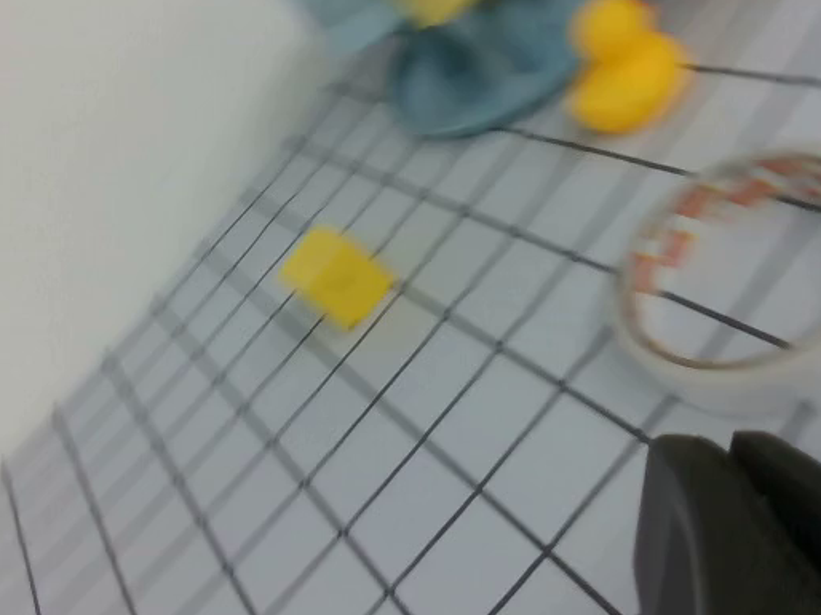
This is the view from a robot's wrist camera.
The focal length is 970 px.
1. Farther one, the small yellow cube at (329,269) or the tape roll at (809,369)?
the small yellow cube
2. Please report the distance between the lens and the rubber duck at (631,80).
approx. 40.2 cm
3. Grasp planning: width of the small yellow cube at (329,269)?
approx. 4.9 cm
4. how far apart the small yellow cube at (329,269) and the rubber duck at (631,80)
approx. 15.6 cm
